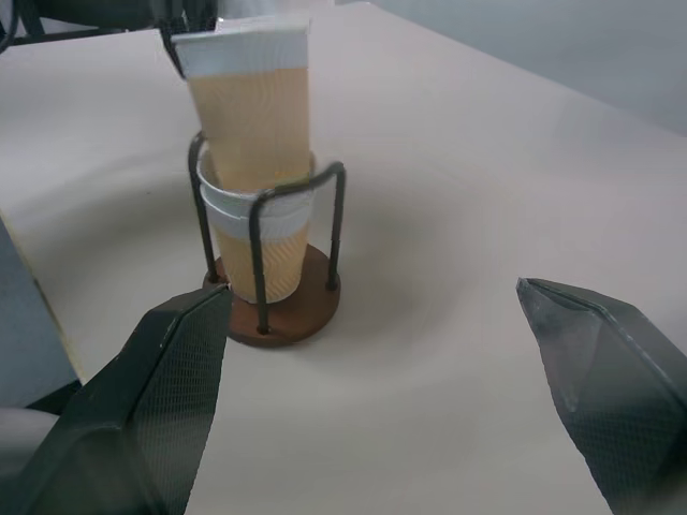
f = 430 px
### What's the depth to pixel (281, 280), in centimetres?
about 28.1 centimetres

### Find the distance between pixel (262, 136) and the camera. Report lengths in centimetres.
about 23.4 centimetres

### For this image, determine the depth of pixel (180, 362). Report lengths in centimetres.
about 7.1 centimetres

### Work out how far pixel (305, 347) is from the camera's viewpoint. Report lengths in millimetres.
about 295 millimetres

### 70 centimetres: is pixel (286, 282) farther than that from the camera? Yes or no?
no

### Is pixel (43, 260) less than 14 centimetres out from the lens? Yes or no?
no

